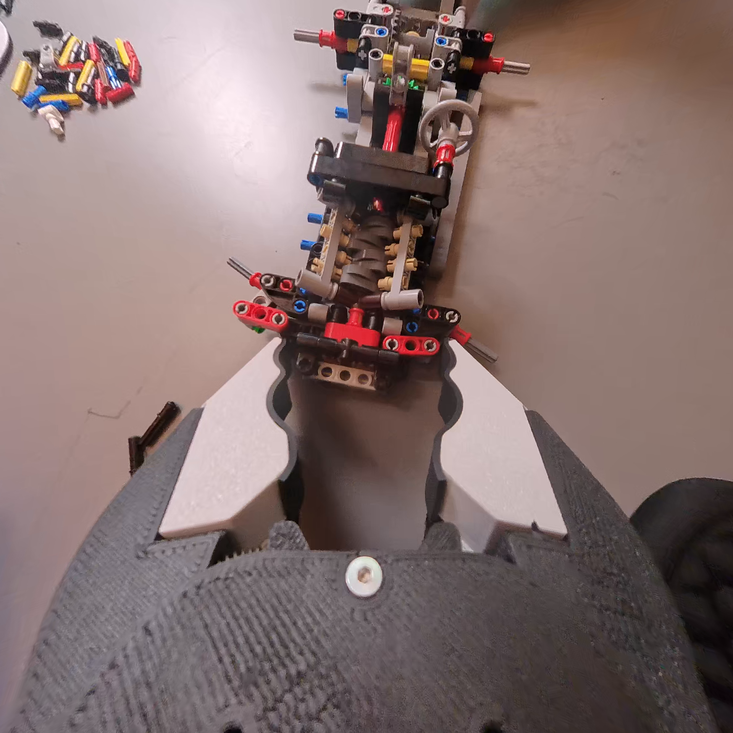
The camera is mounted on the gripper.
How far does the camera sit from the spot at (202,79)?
195 millimeters.
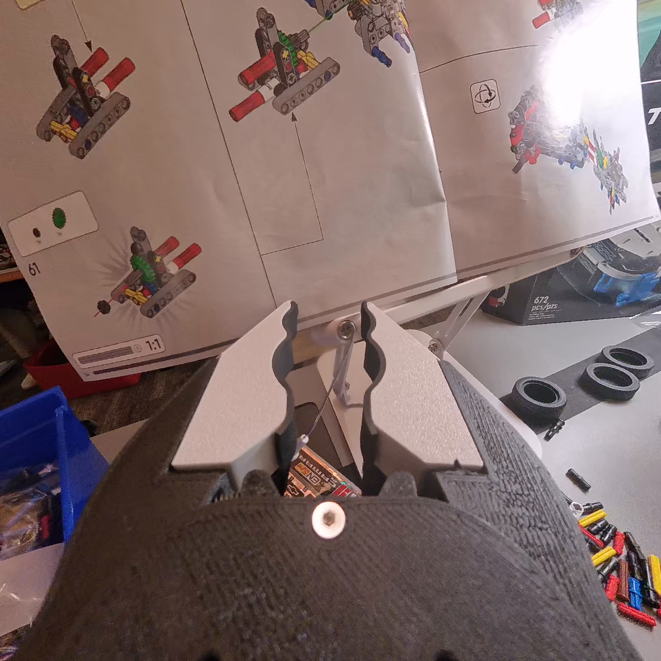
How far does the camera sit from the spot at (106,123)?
124 millimeters.
